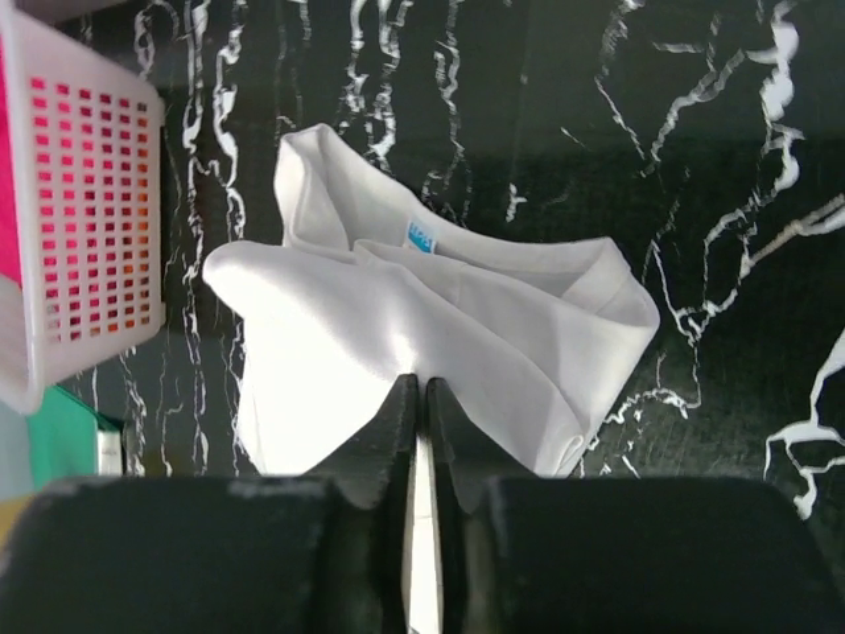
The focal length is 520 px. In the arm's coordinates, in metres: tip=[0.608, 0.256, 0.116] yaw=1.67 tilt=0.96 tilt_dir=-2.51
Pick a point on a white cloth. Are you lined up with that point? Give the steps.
White cloth: pixel (436, 318)
Where the gripper would land if lowered straight down: (529, 357)
Error right in the image ≈ -0.003 m
Error up in the image ≈ 0.019 m
Image right, in the arm's axes = (cos(yaw), sin(yaw)) = (cos(1.67), sin(1.67)) = (-0.099, 0.995)
Image up, in the arm's axes = (-sin(yaw), cos(yaw)) = (-0.995, -0.099)
Move = error right × image right + error up × image up = -0.003 × (-0.099, 0.995) + 0.019 × (-0.995, -0.099) = (-0.019, -0.005) m
New position = tip + move = (0.608, 0.256) + (-0.019, -0.005) = (0.589, 0.251) m
Distance to move = √((-0.019)² + (-0.005)²) = 0.01965 m
Lined up (within 0.02 m)? 0.01965 < 0.02, so yes
